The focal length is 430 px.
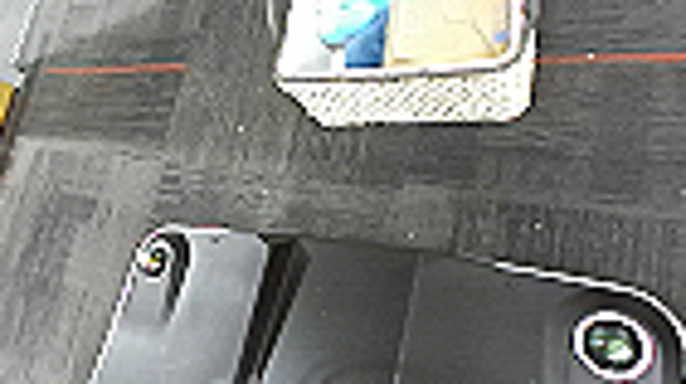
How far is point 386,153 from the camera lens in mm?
793

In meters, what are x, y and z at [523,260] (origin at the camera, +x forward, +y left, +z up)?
(0.658, -0.274, -0.104)

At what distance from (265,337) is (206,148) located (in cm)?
58.1

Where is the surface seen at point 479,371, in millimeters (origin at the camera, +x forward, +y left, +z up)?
(403, -128, -170)

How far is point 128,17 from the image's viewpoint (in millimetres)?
1217

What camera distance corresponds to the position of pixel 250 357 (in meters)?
0.500

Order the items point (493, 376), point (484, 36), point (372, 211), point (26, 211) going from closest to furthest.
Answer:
1. point (493, 376)
2. point (484, 36)
3. point (372, 211)
4. point (26, 211)

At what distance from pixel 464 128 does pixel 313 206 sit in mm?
311

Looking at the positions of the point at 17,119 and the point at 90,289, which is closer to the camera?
the point at 90,289

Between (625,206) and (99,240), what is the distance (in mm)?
1102

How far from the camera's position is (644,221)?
0.609 metres

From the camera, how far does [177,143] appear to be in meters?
1.014

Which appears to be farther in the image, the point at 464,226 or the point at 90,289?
the point at 90,289

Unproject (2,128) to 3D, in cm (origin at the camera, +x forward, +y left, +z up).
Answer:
(134.5, 112.2, 20.9)

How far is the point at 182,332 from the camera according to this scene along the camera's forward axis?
53.1cm

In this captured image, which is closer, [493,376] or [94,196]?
[493,376]

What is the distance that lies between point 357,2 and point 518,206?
436 millimetres

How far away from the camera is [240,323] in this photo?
505mm

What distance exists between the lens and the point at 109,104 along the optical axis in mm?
1153

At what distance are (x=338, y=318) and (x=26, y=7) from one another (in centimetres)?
171.2

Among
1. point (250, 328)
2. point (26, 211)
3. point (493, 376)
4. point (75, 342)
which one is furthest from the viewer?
point (26, 211)

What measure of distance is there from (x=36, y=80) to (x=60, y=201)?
0.488 meters

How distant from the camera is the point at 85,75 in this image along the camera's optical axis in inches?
48.61
